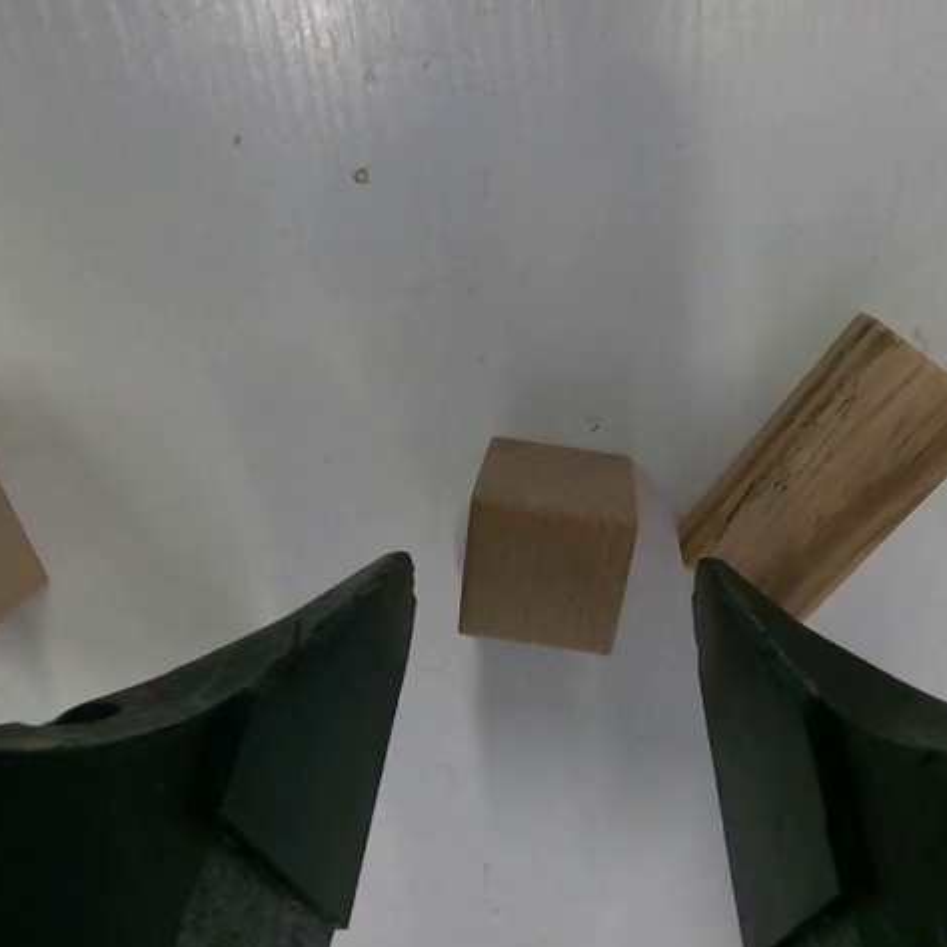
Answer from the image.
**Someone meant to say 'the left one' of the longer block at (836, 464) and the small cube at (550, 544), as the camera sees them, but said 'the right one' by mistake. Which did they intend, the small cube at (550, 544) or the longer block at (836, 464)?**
the small cube

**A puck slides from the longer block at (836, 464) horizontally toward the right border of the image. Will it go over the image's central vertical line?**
no

